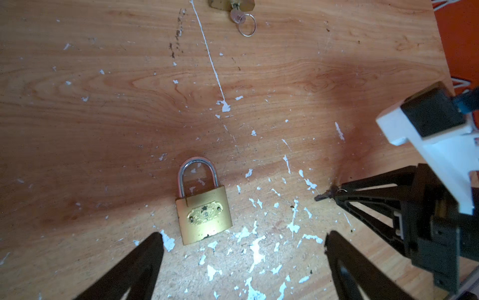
| fingertip-to-padlock near <203, 209> lateral offset | Left by 3.6 cm. |
| the padlock near <203, 209> approach depth from fingertips | 5.5 cm. |
